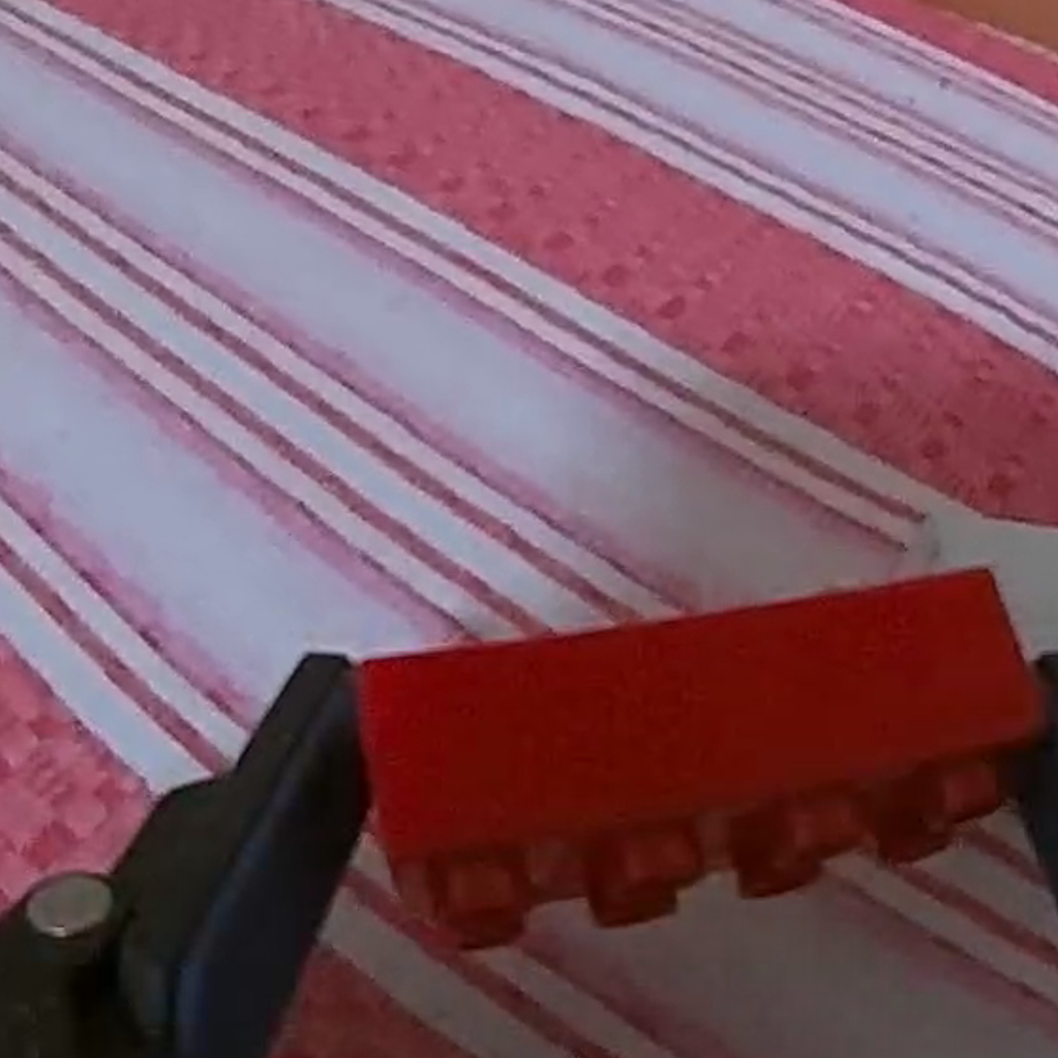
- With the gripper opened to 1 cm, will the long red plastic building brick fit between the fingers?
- Nope.
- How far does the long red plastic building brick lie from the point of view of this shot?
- 9.8 cm.
